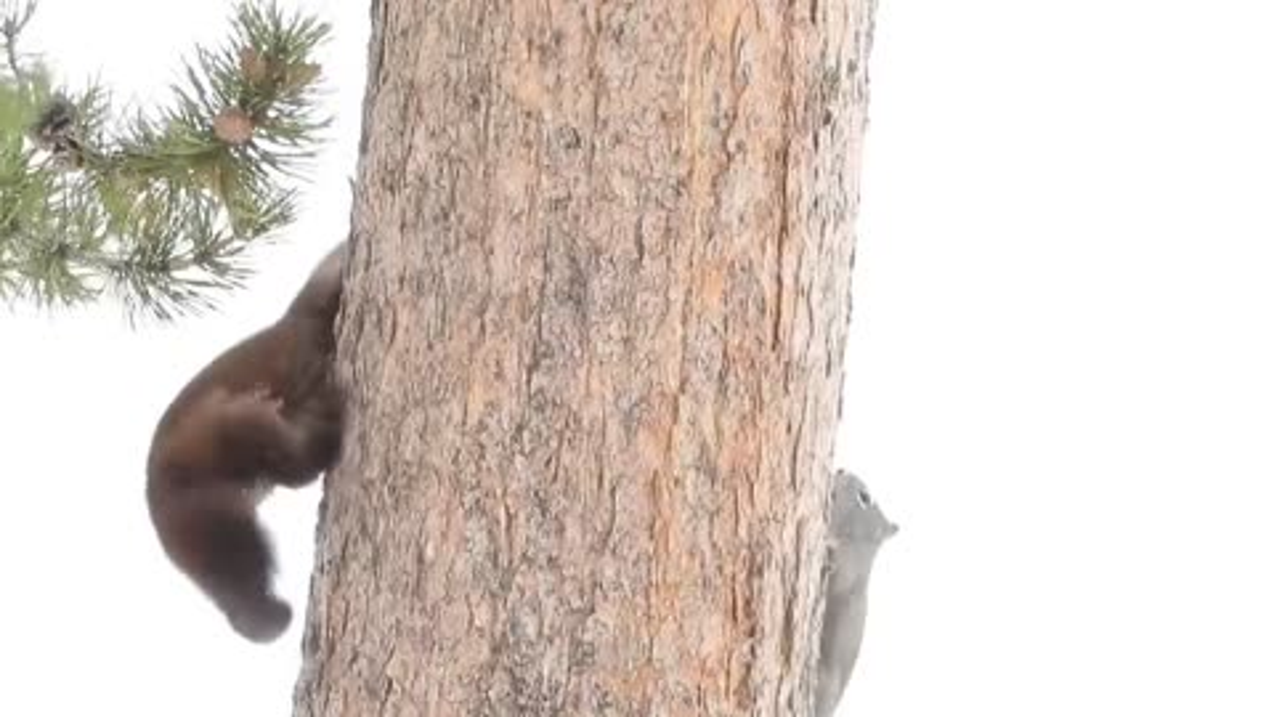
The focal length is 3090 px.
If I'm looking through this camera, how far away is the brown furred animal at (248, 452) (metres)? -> Around 2.798 m.
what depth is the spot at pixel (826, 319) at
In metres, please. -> Its depth is about 2.760 m.
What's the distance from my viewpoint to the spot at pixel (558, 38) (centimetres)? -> Close to 269.0 cm.
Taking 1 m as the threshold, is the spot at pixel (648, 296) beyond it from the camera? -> yes
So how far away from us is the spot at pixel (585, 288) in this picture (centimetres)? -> Somewhere near 267.7 cm.
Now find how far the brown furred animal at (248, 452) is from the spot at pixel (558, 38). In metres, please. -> ~0.475 m
